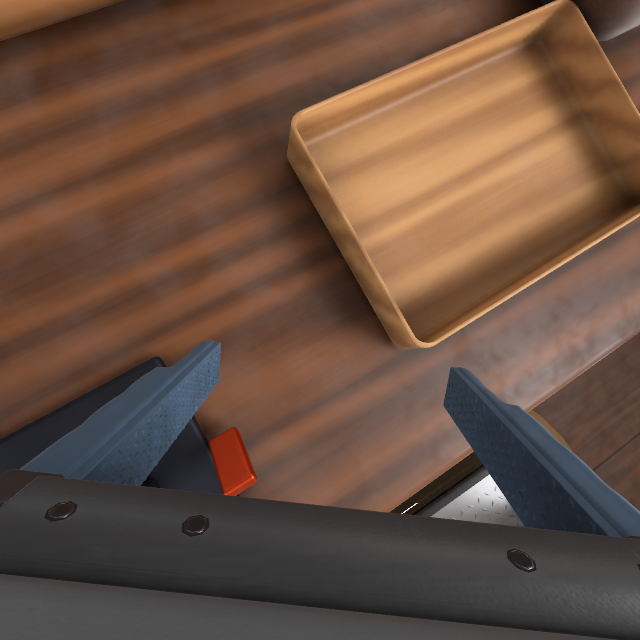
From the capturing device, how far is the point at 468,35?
0.388 m

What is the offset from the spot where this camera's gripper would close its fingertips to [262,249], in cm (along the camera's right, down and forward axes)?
(-6.0, -9.4, 12.2)

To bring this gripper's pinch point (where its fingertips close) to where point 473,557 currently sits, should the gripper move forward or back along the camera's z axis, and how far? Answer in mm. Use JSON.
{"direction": "back", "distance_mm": 142}

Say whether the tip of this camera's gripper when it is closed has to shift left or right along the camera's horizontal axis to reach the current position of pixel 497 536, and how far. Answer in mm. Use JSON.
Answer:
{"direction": "right", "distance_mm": 26}

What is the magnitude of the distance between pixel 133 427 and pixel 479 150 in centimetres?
39.7

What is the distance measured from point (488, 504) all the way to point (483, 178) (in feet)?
2.937

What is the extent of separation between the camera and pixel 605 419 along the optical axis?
1.256m

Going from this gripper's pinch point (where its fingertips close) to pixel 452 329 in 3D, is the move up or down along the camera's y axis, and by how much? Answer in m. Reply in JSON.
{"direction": "up", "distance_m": 0.023}

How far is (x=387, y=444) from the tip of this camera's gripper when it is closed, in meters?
0.157

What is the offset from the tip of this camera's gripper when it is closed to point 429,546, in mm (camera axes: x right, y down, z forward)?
(12, 10, -140)

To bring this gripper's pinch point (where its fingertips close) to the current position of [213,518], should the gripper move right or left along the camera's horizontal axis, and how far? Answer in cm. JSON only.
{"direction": "left", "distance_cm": 2.7}

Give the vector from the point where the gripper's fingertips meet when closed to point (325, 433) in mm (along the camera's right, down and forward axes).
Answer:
(-3, 70, 115)

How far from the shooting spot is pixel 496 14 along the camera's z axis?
0.397 metres

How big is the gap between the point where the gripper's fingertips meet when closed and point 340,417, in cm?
13.2

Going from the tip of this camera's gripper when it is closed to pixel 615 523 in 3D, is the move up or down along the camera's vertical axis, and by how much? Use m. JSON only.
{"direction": "down", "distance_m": 0.021}

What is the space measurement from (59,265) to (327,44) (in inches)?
12.76

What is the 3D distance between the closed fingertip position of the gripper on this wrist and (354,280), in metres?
0.152

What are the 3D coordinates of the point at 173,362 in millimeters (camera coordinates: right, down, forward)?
(-123, 36, 306)

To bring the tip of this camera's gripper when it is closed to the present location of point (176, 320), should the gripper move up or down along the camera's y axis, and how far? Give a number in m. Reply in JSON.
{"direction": "up", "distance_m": 0.030}

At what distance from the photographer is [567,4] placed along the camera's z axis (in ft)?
1.163
